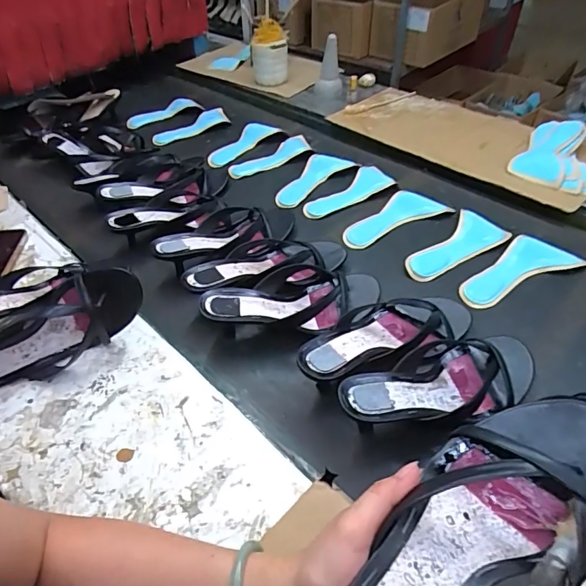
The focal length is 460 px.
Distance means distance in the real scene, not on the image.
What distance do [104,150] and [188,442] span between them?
67.2 centimetres

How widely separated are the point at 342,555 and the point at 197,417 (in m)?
0.263

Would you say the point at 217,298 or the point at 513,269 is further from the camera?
the point at 513,269

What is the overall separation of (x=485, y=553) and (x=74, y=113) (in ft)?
3.637

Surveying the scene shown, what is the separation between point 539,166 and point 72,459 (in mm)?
874

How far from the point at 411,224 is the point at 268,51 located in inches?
26.16

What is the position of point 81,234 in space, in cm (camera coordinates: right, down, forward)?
(-39.8, -11.1, 82.1)

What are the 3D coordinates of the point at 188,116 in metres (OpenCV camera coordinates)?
(-0.269, -0.453, 1.128)

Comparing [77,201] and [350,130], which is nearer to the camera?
[77,201]

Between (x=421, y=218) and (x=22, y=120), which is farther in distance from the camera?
(x=22, y=120)

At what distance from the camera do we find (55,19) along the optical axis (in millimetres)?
894

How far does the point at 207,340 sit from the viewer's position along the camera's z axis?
61.9 centimetres

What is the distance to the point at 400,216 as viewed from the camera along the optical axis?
0.802 meters

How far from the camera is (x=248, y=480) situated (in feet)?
1.515

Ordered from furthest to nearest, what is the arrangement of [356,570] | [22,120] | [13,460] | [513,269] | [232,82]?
[232,82] → [22,120] → [513,269] → [13,460] → [356,570]

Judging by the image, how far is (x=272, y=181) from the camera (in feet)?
2.968

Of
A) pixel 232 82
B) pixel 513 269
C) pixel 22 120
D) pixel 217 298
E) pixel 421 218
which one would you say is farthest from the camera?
pixel 232 82

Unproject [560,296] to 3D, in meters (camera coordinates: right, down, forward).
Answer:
(0.371, 0.002, 0.676)

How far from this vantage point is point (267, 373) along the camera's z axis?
58.5 centimetres

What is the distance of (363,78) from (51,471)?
1.156 metres

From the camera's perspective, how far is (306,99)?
1186mm

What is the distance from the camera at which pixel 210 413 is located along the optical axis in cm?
50.9

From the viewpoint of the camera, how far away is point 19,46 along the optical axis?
3.101 feet
